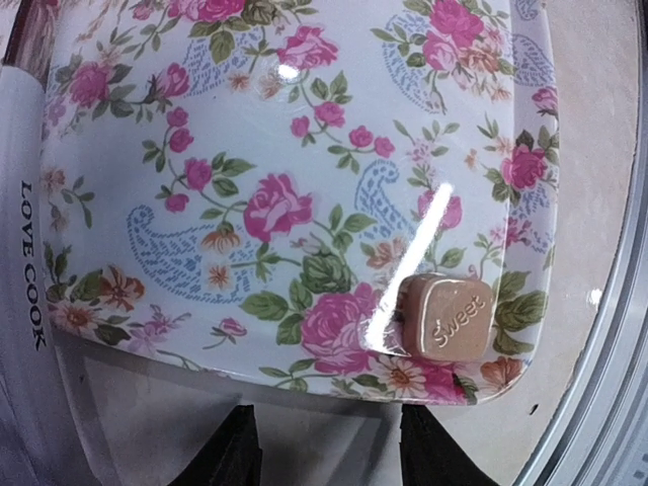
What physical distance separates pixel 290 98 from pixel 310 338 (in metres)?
0.071

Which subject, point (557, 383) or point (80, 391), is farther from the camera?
point (557, 383)

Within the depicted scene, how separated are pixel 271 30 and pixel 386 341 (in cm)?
10.5

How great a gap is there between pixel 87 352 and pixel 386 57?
133 millimetres

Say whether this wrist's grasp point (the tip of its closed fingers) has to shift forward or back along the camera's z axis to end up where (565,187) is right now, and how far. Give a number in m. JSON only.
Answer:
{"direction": "forward", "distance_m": 0.028}

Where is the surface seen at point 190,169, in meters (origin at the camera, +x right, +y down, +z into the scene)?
(-0.039, -0.021, 0.097)

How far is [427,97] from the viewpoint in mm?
109

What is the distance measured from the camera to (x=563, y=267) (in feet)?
0.388

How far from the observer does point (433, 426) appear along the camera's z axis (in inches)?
2.98

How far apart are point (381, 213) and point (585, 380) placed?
0.387ft

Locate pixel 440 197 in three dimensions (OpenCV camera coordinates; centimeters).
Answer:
(3.6, -1.4, 10.8)

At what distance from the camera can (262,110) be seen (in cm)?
10.1

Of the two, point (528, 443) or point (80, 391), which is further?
point (528, 443)

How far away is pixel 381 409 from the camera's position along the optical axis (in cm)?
10.1

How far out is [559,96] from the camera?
0.126m

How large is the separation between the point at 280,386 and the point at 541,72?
0.144 meters

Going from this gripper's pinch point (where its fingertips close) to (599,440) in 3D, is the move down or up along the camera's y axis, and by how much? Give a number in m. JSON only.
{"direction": "down", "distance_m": 0.044}

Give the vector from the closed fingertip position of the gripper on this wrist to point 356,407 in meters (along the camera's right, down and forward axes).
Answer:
(0.008, -0.002, 0.005)

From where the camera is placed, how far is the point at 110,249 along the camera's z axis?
92 millimetres

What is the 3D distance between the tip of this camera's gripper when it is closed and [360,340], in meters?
0.025

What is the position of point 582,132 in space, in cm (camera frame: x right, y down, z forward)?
(11.7, -5.1, 12.8)

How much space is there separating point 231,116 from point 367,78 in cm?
4.4

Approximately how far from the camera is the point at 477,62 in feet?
0.371

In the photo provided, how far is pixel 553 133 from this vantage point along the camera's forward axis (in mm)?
107

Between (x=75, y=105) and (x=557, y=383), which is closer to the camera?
(x=75, y=105)
